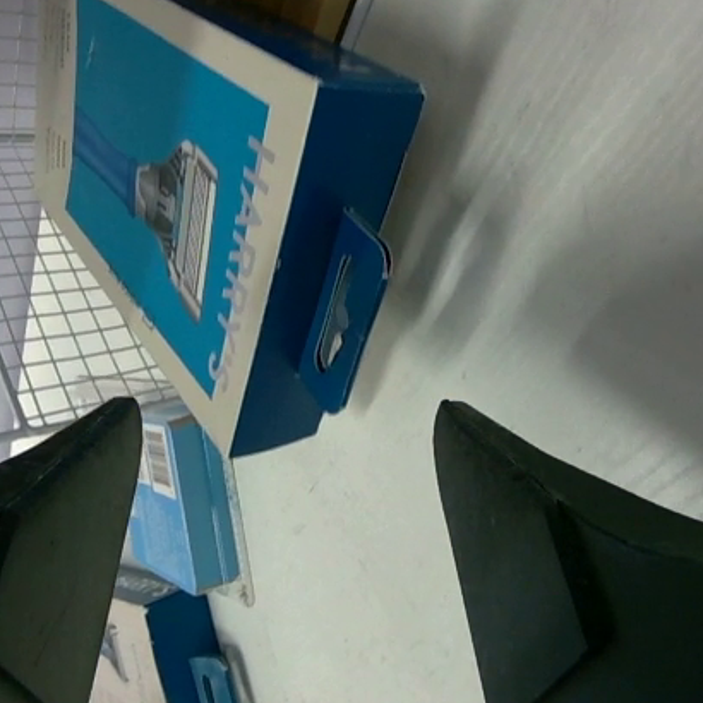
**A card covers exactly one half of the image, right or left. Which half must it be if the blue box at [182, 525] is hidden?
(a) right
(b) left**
(b)

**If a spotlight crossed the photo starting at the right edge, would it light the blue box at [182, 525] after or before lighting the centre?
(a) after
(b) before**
(a)

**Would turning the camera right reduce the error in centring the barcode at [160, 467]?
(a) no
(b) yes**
(a)

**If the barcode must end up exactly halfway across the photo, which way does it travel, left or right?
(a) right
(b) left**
(a)

